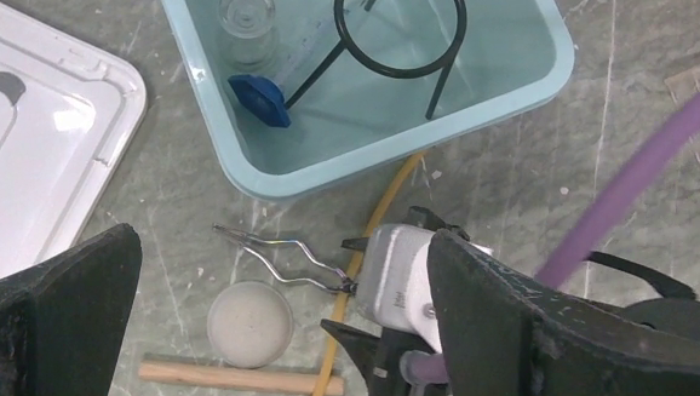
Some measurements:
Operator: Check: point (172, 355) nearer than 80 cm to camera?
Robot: Yes
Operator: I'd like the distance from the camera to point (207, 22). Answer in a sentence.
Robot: The depth of point (207, 22) is 41 cm.
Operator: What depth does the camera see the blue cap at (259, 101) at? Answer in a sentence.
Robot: The z-distance from the camera to the blue cap at (259, 101) is 39 cm.
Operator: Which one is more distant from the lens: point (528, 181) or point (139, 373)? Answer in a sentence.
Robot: Of point (528, 181) and point (139, 373), the one with the larger depth is point (528, 181).
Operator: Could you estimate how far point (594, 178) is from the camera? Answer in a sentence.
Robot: The distance between the lens and point (594, 178) is 47 cm.
